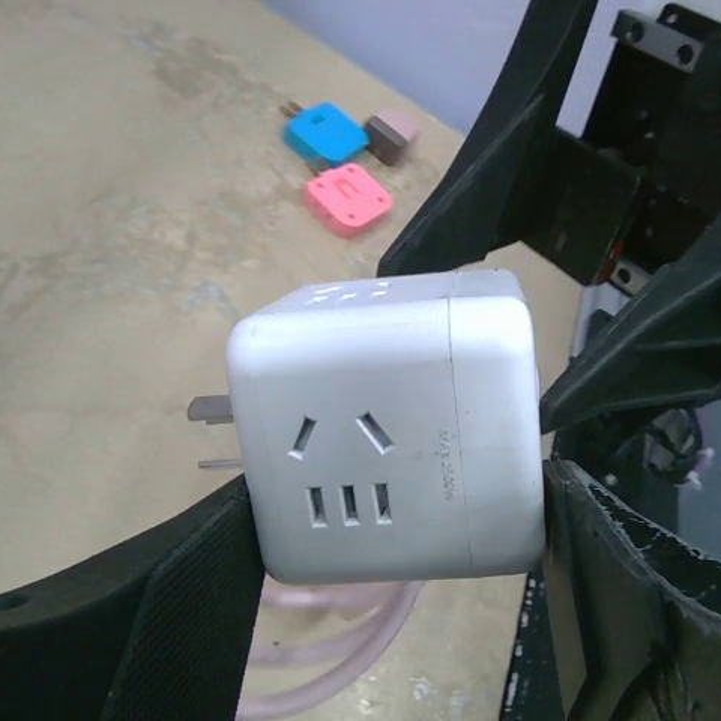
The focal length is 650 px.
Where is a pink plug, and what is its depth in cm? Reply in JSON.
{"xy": [344, 196], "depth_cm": 52.4}
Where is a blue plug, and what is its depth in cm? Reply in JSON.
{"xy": [326, 138], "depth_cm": 55.0}
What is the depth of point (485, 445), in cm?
11.7
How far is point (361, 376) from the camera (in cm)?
11.5
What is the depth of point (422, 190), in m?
0.607
